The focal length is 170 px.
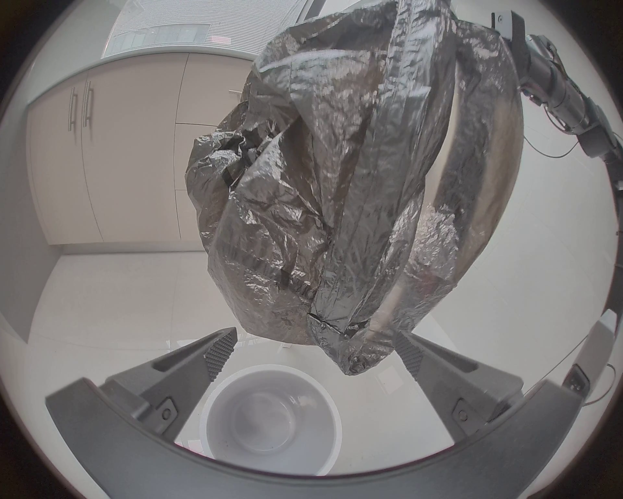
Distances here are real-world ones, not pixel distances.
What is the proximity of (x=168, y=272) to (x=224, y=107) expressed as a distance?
658 millimetres

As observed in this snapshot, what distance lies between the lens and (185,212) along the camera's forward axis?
533 mm

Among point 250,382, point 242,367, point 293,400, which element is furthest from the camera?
point 242,367

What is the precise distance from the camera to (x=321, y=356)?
540mm

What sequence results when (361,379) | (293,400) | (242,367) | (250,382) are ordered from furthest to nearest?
(361,379) > (242,367) > (293,400) > (250,382)

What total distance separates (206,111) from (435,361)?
0.661 metres

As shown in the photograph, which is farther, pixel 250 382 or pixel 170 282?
pixel 170 282

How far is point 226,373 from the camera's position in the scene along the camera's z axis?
39.9cm

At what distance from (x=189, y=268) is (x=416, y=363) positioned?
0.816 meters

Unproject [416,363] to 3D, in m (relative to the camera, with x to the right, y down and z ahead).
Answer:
(0.048, 0.052, 0.060)

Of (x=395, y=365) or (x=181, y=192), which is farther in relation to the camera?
(x=395, y=365)

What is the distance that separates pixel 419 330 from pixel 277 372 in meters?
0.835

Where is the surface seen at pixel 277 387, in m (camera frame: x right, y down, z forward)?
(-0.083, 0.336, 0.335)

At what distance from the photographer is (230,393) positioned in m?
0.237

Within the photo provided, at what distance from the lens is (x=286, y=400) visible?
1.197ft

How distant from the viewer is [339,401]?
0.427 metres

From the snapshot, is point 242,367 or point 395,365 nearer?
point 242,367

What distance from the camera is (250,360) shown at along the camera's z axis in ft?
1.492

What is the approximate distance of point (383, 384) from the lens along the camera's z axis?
0.501 metres

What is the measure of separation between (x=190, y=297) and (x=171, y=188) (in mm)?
402

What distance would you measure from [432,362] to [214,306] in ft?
2.190

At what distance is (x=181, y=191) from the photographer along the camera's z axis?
1.576 feet

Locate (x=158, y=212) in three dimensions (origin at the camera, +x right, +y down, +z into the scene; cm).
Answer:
(-56.9, -13.9, 47.9)
